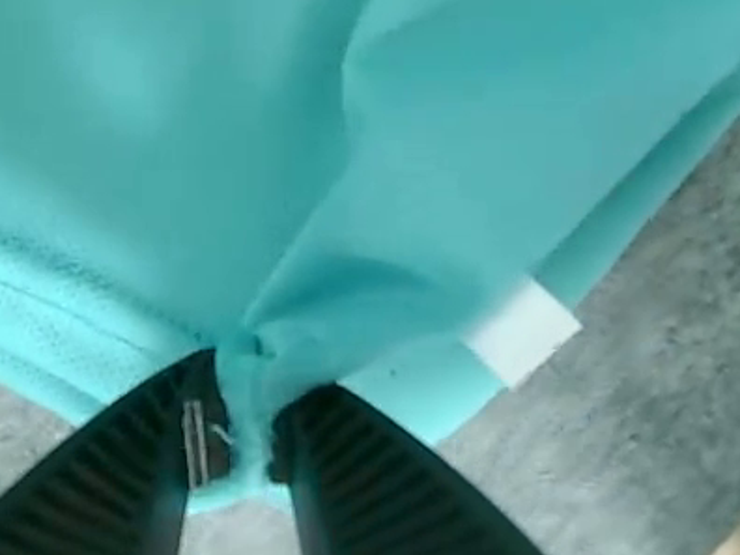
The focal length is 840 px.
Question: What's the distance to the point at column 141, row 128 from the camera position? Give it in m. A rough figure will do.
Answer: Around 0.13 m.

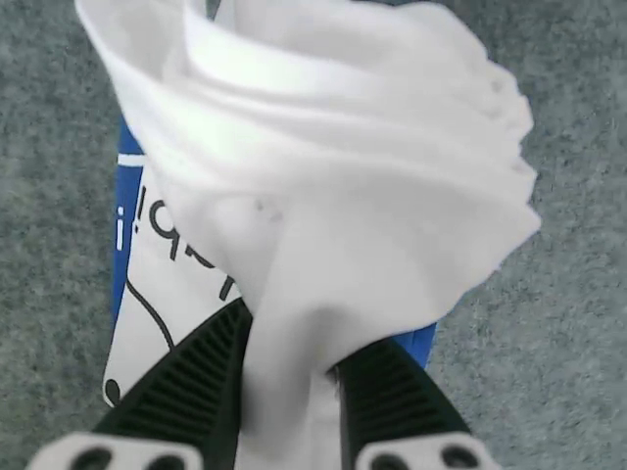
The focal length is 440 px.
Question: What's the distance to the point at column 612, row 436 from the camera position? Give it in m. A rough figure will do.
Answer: Around 0.28 m.

